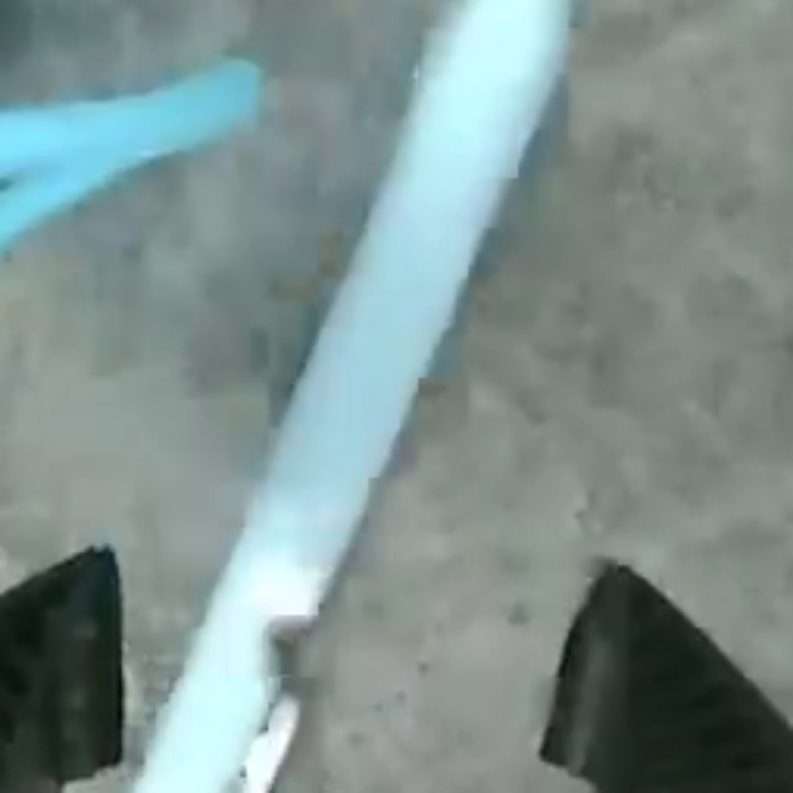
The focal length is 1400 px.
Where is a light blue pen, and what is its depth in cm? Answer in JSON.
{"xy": [491, 67], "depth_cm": 13.3}
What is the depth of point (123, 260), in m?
0.14
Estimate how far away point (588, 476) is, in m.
0.15
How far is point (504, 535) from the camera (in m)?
0.15
